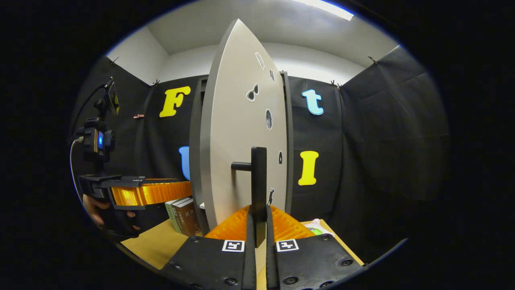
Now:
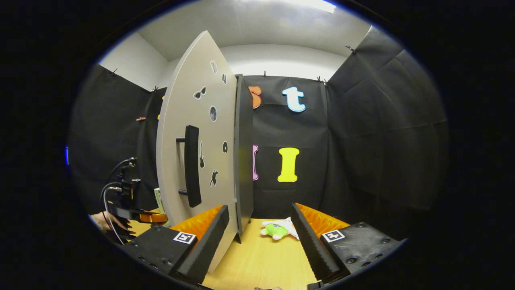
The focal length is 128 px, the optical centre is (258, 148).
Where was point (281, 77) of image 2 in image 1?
[298, 78]
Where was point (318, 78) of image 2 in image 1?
[332, 82]
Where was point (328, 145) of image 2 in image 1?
[343, 148]
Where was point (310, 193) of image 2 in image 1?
[326, 194]
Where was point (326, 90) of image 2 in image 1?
[340, 95]
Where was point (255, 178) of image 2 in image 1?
hidden
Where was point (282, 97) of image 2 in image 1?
[301, 99]
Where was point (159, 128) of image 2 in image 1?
moved
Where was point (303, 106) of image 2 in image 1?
[321, 109]
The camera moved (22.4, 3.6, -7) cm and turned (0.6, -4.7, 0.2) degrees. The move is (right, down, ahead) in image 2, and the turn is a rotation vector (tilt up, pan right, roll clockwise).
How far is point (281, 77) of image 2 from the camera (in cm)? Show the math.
In image 1: (298, 78)
Lens distortion: too large to triangulate
Estimated depth ≈ 101.2 cm
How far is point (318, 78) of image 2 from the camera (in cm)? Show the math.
In image 1: (332, 82)
Lens distortion: too large to triangulate
Estimated depth ≈ 99.1 cm
